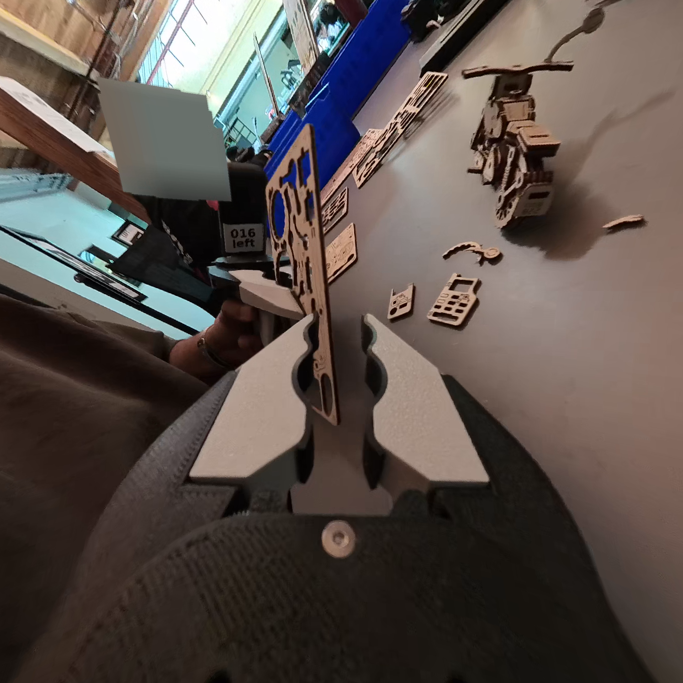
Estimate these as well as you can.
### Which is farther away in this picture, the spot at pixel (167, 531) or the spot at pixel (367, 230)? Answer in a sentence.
The farther one is the spot at pixel (367, 230).

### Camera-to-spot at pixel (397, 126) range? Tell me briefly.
412 millimeters.

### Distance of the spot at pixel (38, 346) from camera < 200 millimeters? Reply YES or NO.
NO

